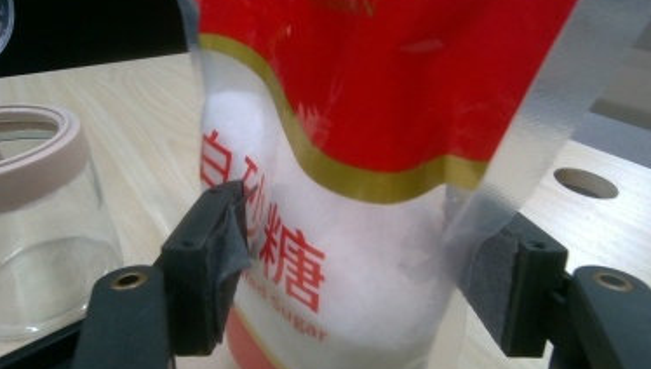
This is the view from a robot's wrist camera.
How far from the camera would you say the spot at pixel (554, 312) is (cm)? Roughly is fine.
7 cm
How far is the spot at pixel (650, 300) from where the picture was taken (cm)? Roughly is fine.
6 cm
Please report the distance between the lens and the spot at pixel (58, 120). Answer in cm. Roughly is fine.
18 cm
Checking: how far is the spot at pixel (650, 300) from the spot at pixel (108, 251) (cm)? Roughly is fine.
22 cm
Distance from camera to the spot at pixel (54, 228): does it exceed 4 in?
Yes
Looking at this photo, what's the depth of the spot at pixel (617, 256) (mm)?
265 mm
